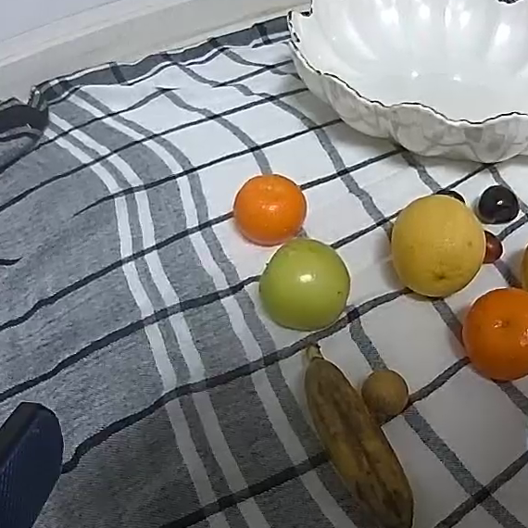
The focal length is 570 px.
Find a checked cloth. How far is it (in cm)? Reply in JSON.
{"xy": [134, 358], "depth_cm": 29.8}
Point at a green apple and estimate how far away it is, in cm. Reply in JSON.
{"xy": [304, 283], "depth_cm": 29.0}
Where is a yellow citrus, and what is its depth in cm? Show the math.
Location: (437, 246)
Endpoints: (397, 278), (475, 213)
Apparent size = sqrt((475 - 397)^2 + (278 - 213)^2) = 102 px
True size: about 5.7 cm
Distance from the camera = focal length * true size / apparent size = 570 * 5.7 / 102 = 31.9 cm
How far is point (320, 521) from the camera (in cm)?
23.6
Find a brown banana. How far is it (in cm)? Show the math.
Location: (358, 440)
Endpoints: (327, 455), (381, 427)
Apparent size = sqrt((381 - 327)^2 + (455 - 427)^2) = 61 px
True size: about 2.7 cm
Distance from the camera = focal length * true size / apparent size = 570 * 2.7 / 61 = 25.2 cm
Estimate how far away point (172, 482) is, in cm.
24.8
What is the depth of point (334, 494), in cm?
24.7
